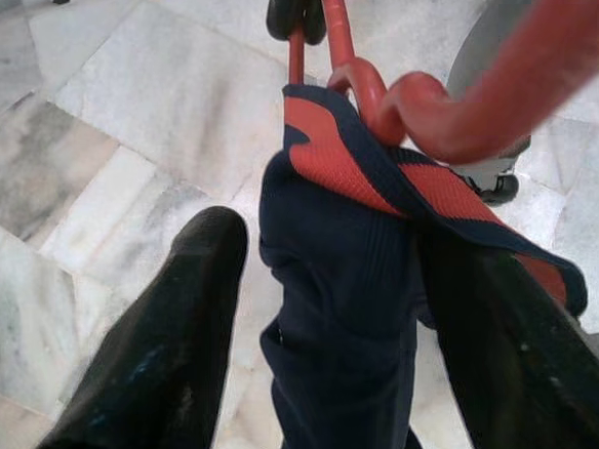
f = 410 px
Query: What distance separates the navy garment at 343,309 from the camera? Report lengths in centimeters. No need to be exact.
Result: It's roughly 10 centimeters from the lens.
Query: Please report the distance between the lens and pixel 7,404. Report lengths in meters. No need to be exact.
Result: Roughly 0.88 meters from the viewpoint.
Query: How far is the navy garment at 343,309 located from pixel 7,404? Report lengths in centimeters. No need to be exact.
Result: My estimate is 107 centimeters.
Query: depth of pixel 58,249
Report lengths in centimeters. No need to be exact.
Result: Close to 89 centimeters.
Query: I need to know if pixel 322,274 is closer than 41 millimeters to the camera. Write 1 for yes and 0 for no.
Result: 0
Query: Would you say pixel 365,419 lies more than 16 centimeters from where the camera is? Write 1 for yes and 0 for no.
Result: 0
